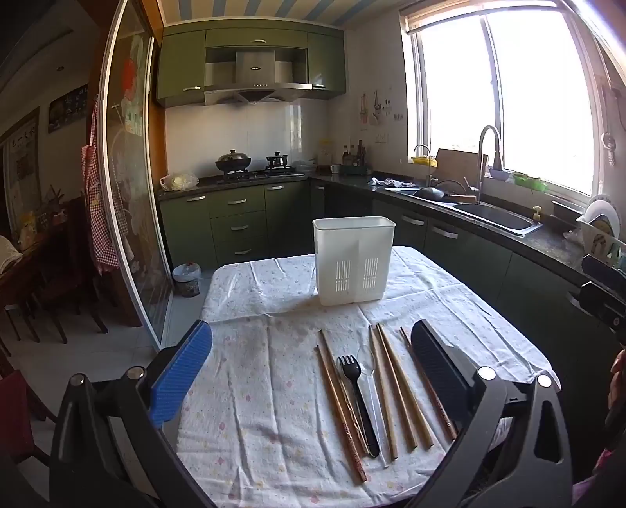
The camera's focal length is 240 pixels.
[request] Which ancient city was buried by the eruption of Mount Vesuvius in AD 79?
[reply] Pompeii
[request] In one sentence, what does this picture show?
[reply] A gripper is held over a kitchen table where chopsticks and other utensils lie in front of a white plastic holder.
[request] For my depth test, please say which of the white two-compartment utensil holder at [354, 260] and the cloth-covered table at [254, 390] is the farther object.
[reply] the white two-compartment utensil holder
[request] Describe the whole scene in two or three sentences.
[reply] A table covered with a pale patterned cloth stands in a kitchen, with chopsticks, a black fork and other utensils laid out in front of a white plastic container. Dark gripper jaws reach in from the bottom of the view on both sides. Behind the table are green cabinets, a stove with pots under a range hood, and a sink below a bright window.
